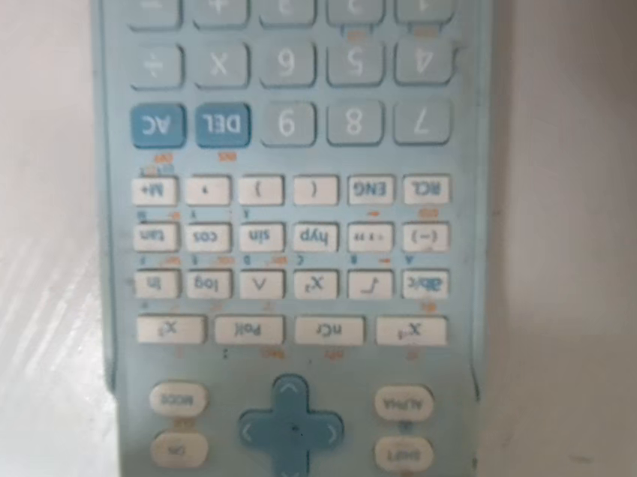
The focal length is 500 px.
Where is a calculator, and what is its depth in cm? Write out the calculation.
Location: (291, 19)
Opposite edges: (103, 290), (484, 282)
Apparent size = √((484 − 103)² + (290 − 282)²) = 381 px
Physical size ≈ 7.8 cm
Distance = focal length × physical size / apparent size = 500 × 7.8 / 381 = 10.2 cm
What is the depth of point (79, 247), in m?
0.115
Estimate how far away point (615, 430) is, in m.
0.117
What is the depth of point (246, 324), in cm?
10.3
